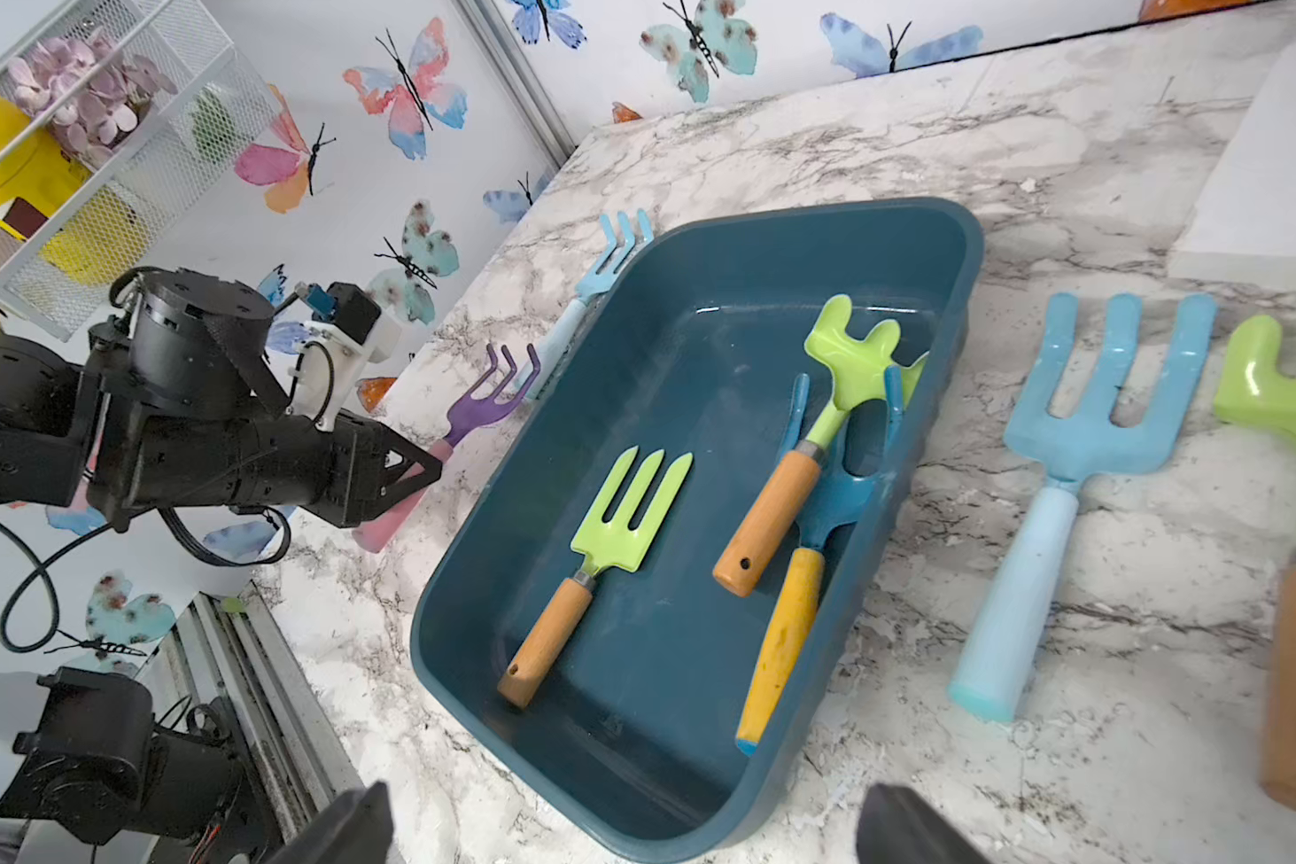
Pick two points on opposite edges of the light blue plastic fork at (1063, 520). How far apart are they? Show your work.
Real size ≈ 20.4 cm
Endpoints: (996, 720), (1138, 299)
Size in pixels = √((1138 - 996)² + (720 - 299)²) = 444 px
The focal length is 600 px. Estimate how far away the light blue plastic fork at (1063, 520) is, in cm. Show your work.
Depth = focal length · real size / size in pixels = 600 · 20.4 / 444 = 27.6 cm
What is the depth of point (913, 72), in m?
0.512
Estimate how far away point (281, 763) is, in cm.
48.6
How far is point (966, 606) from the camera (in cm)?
28.1
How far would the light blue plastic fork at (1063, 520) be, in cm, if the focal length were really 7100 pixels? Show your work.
Depth = focal length · real size / size in pixels = 7100 · 20.4 / 444 = 326.2 cm
